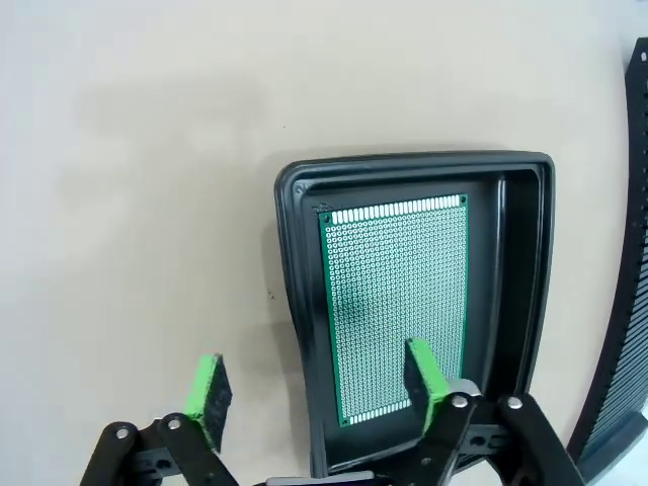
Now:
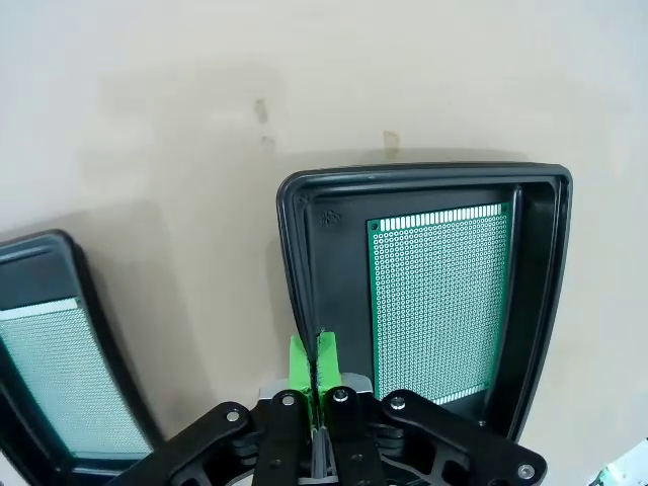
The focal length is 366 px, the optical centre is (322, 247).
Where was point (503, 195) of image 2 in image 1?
moved
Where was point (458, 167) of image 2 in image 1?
moved
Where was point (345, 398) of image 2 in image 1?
on the gripper
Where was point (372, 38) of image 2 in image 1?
out of view
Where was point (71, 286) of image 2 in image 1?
out of view
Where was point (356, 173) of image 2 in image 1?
moved
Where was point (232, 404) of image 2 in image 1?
on the gripper
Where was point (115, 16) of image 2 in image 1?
out of view
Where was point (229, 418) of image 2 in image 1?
on the gripper
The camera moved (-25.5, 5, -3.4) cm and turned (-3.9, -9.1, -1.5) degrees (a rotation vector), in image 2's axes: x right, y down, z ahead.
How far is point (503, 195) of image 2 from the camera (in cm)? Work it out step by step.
Match in image 1: it moved, so can't triangulate
Estimated depth ~ 16.0 cm
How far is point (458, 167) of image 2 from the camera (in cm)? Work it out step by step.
Match in image 1: it moved, so can't triangulate
Estimated depth ~ 13.2 cm
